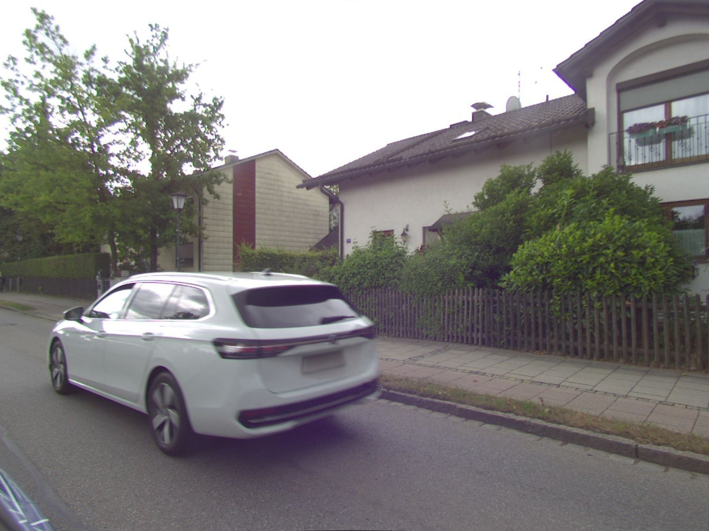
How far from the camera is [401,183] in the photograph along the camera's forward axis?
14.6 m

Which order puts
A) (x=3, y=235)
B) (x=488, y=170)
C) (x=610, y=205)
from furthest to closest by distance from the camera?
1. (x=3, y=235)
2. (x=488, y=170)
3. (x=610, y=205)

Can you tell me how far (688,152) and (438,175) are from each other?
6203 mm

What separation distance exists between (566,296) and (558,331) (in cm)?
58

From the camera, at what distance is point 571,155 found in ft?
28.8

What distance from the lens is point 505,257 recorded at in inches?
348

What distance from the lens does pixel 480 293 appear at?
7879 millimetres

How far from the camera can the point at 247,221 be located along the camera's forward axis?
25.5 meters

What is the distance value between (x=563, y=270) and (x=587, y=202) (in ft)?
5.20

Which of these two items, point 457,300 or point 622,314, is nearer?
point 622,314

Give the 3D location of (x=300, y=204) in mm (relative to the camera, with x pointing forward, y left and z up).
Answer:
(28502, 3492, 3838)

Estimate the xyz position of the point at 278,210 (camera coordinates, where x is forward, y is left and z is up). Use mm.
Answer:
(27166, 4682, 3278)

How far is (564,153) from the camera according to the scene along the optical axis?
8.92 m

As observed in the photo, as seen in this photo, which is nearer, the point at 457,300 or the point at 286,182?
the point at 457,300

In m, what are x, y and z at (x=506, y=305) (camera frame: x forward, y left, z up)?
(7.68, -2.63, -0.67)

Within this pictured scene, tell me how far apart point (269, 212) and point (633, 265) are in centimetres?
2250

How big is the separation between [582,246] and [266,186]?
22.1 m

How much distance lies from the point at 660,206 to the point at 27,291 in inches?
1432

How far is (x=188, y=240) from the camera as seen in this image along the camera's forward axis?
24559mm

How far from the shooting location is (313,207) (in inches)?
1154

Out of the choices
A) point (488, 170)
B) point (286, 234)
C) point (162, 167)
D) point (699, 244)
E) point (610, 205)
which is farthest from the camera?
point (286, 234)

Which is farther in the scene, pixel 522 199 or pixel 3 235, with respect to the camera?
pixel 3 235

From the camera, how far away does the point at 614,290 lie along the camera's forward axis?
21.3 ft
